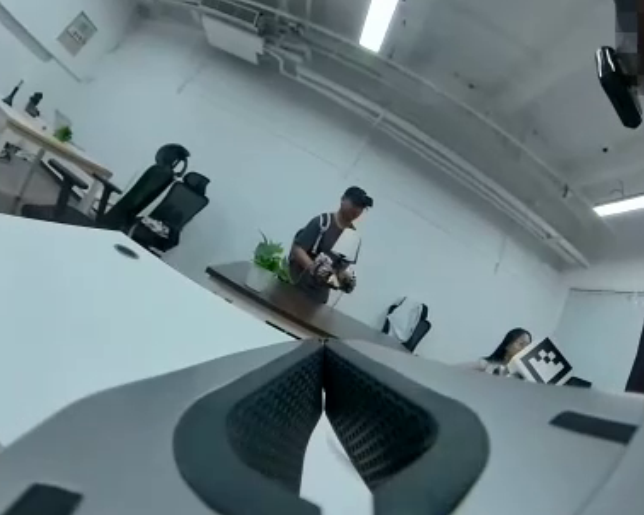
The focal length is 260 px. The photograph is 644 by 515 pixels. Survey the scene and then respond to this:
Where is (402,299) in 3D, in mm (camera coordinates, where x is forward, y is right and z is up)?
(3114, 983, -527)

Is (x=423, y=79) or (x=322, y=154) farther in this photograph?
(x=322, y=154)

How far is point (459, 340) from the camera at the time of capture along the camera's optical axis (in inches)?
126.17

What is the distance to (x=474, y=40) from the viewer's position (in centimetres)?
196.0

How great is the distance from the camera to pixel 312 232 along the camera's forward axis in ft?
6.52

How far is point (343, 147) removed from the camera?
3.13m

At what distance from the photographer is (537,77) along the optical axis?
1.94m

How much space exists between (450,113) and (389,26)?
182.8 centimetres

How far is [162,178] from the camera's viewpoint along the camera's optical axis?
3.924 feet

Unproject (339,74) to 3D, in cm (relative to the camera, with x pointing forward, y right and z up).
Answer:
(298.4, 25.4, 251.3)

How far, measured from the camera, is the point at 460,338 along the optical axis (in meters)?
3.21

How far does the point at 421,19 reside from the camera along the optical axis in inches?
78.84

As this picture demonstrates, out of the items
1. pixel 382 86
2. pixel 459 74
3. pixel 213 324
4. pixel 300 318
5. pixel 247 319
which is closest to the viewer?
pixel 213 324

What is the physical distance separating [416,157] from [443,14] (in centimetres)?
183.2

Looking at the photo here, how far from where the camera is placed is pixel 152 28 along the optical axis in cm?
280.9

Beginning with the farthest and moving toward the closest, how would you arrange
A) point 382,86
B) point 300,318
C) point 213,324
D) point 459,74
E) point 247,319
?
point 382,86 > point 459,74 > point 300,318 > point 247,319 > point 213,324

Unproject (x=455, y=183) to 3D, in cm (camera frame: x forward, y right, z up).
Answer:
(330.2, 190.8, 100.2)

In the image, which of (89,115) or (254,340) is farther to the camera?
(89,115)

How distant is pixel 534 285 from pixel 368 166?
3154mm

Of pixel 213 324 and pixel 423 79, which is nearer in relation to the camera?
pixel 213 324

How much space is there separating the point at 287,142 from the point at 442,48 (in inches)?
89.65

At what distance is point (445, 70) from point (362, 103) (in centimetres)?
129.6

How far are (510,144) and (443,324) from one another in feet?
8.51
